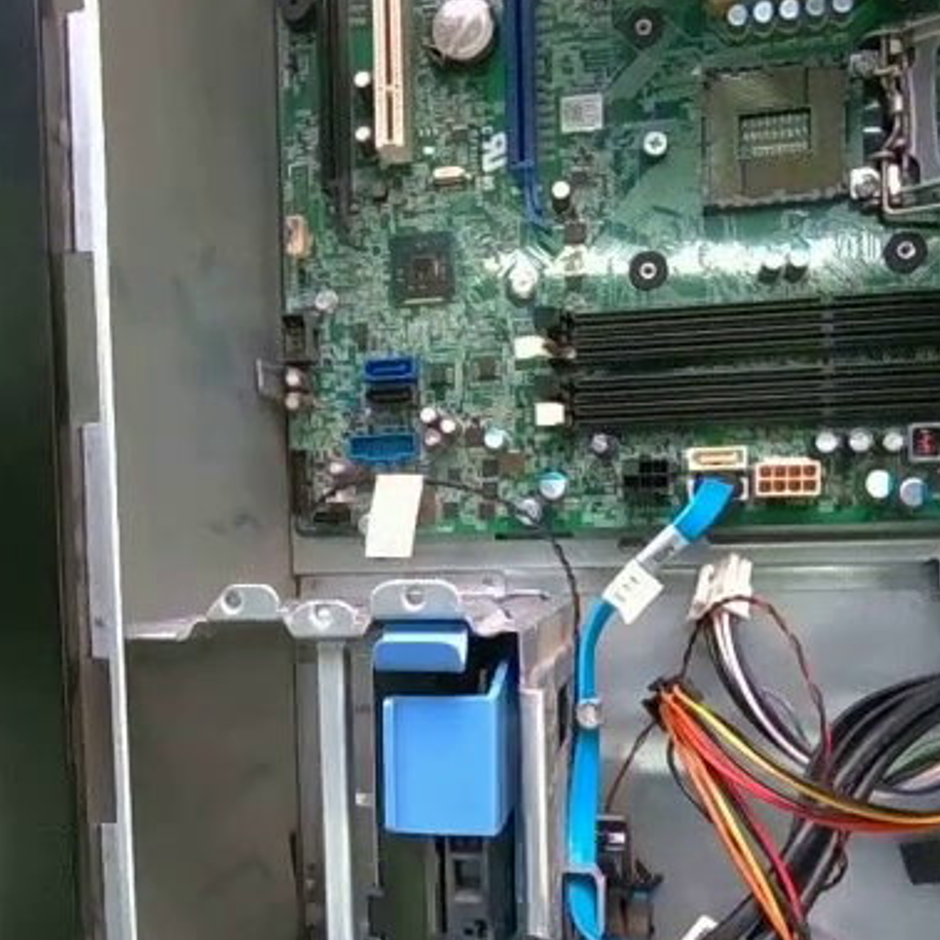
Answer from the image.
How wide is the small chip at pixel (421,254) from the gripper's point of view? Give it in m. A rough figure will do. 0.02 m
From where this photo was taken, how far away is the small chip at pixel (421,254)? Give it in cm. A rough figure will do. 32 cm
